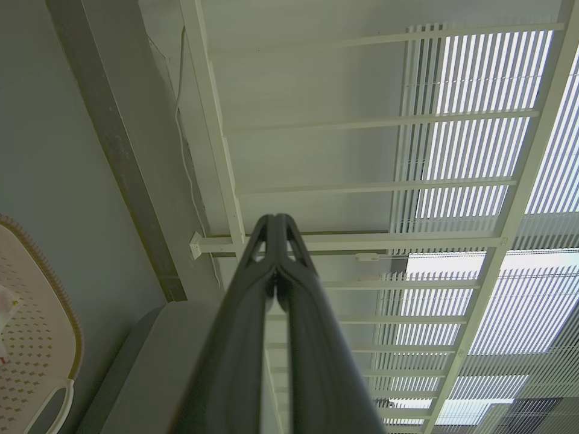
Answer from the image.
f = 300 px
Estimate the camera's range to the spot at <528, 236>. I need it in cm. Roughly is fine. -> Approx. 116 cm
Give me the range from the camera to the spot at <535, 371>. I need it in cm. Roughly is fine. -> Approx. 152 cm
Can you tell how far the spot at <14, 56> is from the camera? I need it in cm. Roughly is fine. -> Approx. 42 cm
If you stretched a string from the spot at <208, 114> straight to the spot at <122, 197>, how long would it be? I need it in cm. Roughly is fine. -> Approx. 31 cm
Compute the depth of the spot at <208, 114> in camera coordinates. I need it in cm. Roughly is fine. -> Approx. 72 cm
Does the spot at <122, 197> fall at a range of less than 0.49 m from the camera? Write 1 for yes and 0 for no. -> 0
